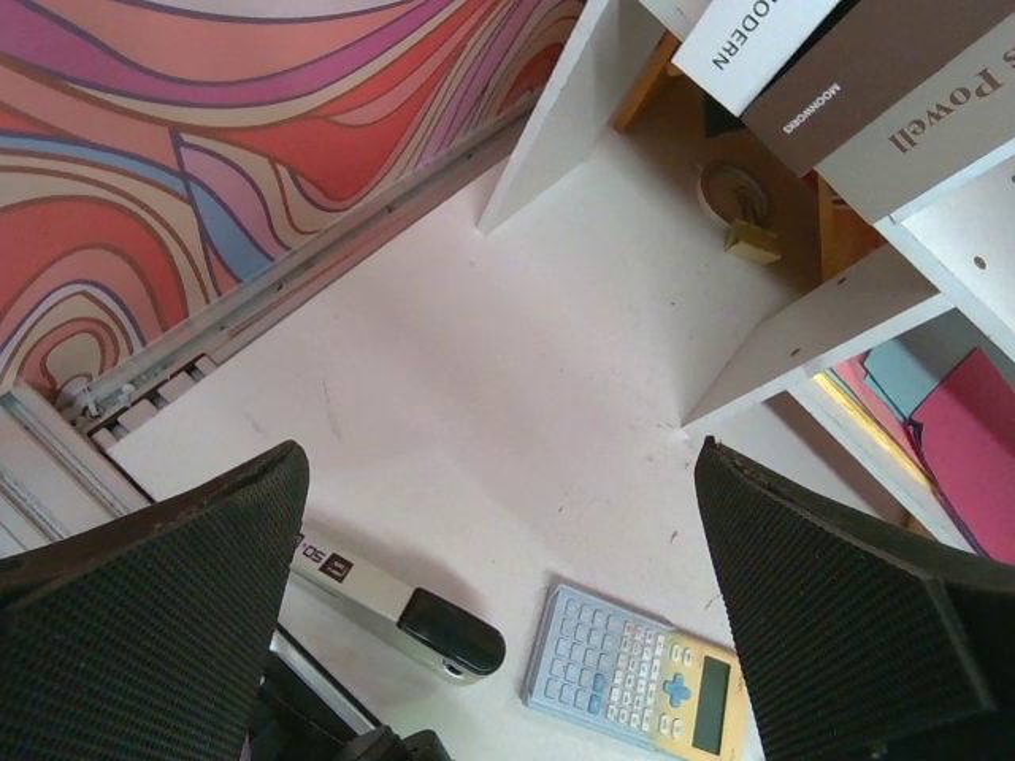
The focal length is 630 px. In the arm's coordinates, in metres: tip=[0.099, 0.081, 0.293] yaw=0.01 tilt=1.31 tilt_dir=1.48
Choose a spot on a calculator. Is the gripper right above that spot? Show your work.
Calculator: pixel (611, 669)
Where the gripper would land: (359, 573)
Gap right in the picture ~ 0.174 m
Gap up in the picture ~ -0.054 m
Picture right, in the arm's axes = (cos(yaw), sin(yaw)) = (cos(0.01), sin(0.01)) = (1.000, 0.010)
Picture up, in the arm's axes = (-sin(yaw), cos(yaw)) = (-0.010, 1.000)
Move = gap right * picture right + gap up * picture up = 0.174 * (1.000, 0.010) + (-0.054) * (-0.010, 1.000) = (0.175, -0.052) m
Target = tip + move = (0.099, 0.081) + (0.175, -0.052) = (0.274, 0.029) m
Distance to move = sqrt(0.175**2 + (-0.052)**2) = 0.183 m
Lined up (within 0.02 m)? 0.183 >= 0.02, so no
